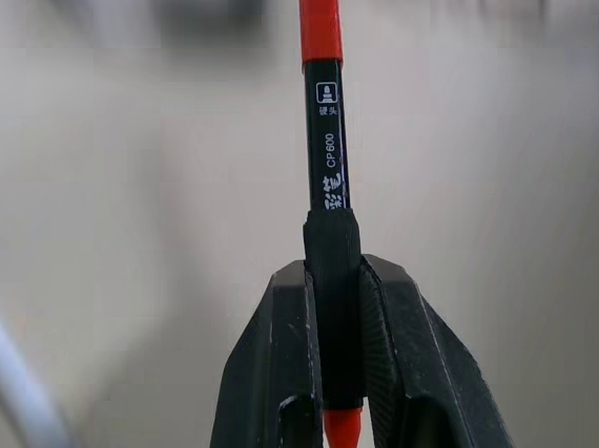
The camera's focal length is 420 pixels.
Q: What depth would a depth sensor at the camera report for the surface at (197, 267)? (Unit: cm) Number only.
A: 14.3
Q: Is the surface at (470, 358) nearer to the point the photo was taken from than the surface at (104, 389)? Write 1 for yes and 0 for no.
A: 1
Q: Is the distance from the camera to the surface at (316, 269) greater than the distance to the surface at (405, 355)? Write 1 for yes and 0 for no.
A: 1
